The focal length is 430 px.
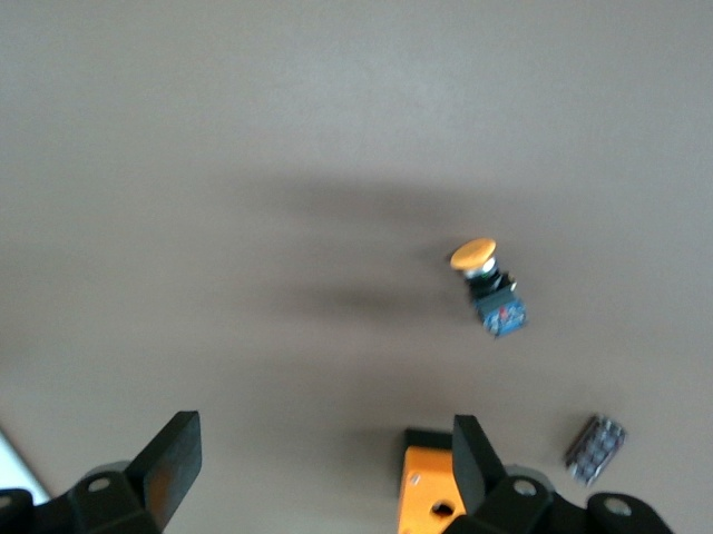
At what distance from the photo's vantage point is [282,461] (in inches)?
18.02

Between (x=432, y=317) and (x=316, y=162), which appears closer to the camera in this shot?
(x=316, y=162)

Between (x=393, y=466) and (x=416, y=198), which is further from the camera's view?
(x=393, y=466)

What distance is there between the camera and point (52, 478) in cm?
48.5

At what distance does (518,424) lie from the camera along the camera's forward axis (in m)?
0.43

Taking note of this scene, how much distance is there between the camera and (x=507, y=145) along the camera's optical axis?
1.148 feet

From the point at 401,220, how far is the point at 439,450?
0.736ft

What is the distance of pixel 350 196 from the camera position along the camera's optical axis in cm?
37.0

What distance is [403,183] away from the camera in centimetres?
36.4

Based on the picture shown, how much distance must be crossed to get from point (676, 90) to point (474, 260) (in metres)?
0.20

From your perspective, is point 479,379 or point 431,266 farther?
point 479,379

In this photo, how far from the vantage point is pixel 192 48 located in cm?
34.2

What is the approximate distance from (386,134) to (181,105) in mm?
172

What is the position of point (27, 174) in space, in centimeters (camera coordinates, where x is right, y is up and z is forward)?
(-29.6, 8.5, 38.1)

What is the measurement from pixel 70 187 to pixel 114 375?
0.627ft

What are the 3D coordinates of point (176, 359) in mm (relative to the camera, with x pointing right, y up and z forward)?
(-182, -91, 428)

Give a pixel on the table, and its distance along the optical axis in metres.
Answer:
[316, 472], 0.459 metres

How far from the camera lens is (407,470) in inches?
15.08
